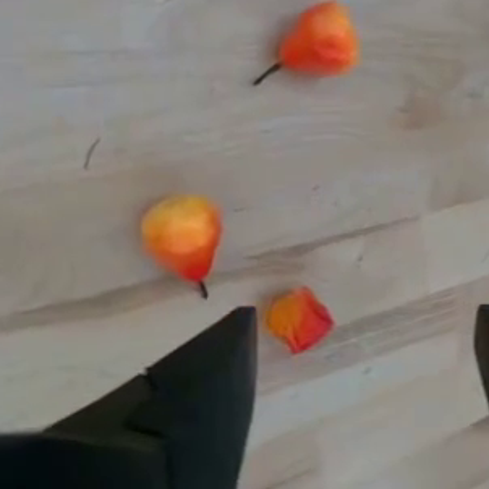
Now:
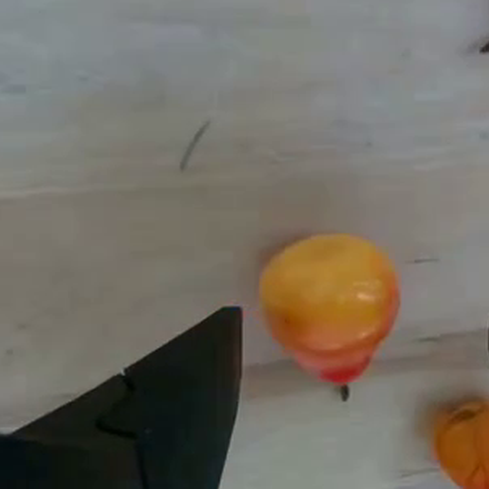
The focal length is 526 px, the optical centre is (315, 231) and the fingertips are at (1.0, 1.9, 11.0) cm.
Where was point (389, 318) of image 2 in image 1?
[216, 232]
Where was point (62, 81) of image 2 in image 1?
[8, 124]
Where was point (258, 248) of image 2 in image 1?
[137, 209]
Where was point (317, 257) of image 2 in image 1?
[170, 205]
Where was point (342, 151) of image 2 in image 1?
[180, 148]
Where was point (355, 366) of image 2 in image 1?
[202, 264]
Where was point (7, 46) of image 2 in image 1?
out of view
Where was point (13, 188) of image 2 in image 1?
out of view
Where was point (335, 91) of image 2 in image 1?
[173, 114]
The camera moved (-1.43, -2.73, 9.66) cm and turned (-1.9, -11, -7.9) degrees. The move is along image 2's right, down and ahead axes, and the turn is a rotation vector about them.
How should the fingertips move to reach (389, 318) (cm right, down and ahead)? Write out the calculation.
Match in image 1: (216, 232)
Lens distortion: small
With the camera's turn undone = (216, 232) rotated by (1.9, 11, 7.9) degrees = (320, 208)
Parallax in y = 208 - 318 = -110 px
Pixels from centre = 208 - 231 = -23 px
Depth = (focal length · move down - pixels from centre · move ahead) / parallax = (526 · (-2.73) - (-23) · 9.66) / (-110) = (-1435.98 - (-222.18)) / (-110) = -1213.8 / (-110) = 11.0 cm
Right of the camera = (x - centre x) · depth / focal length = (389 - 315) · 11.0 / 526 = 1.5 cm
Down from the camera = (y - centre y) · depth / focal length = (318 - 231) · 11.0 / 526 = 1.8 cm
Offset = (right, down, depth) - fingertips = (1.5, 1.8, 11.0) - (1.0, 1.9, 11.0) = (0.5, -0.1, 0.0) cm
Would closing now pinch that exact spot? yes
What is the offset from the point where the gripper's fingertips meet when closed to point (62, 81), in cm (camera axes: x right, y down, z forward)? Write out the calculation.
Match in image 1: (8, 124)
Lens distortion: small
With the camera's turn undone = (8, 124) rotated by (1.9, 11, 7.9) degrees = (146, 84)
Parallax in x = 146 - 62 = 84 px
Pixels from centre = 146 - 315 = -169 px
Depth = (focal length · move right - pixels from centre · move ahead) / parallax = (526 · (-1.43) - (-169) · 9.66) / 84 = (-752.18 - (-1632.54)) / 84 = 880.36 / 84 = 10.5 cm
Right of the camera = (x - centre x) · depth / focal length = (62 - 315) · 10.5 / 526 = -5.1 cm
Down from the camera = (y - centre y) · depth / focal length = (81 - 231) · 10.5 / 526 = -3.0 cm
Offset = (right, down, depth) - fingertips = (-5.1, -3.0, 10.5) - (1.0, 1.9, 11.0) = (-6.1, -4.9, -0.5) cm
Would closing now pinch that exact spot? no
